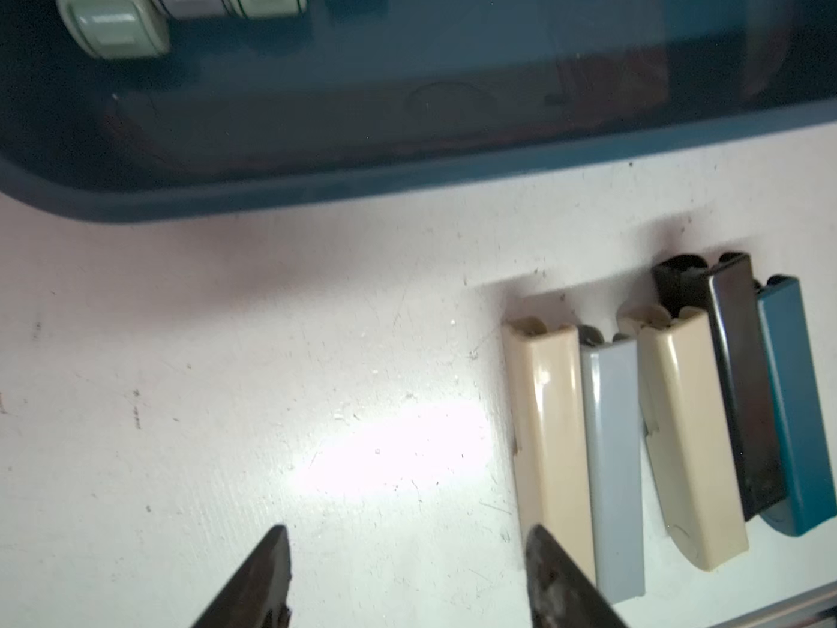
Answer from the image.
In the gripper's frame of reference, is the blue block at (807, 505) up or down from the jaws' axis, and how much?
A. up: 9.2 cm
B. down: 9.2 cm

B. down: 9.2 cm

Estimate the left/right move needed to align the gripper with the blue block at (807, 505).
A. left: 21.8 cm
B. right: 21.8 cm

B. right: 21.8 cm

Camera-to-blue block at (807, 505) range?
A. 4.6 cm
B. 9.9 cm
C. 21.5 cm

C. 21.5 cm

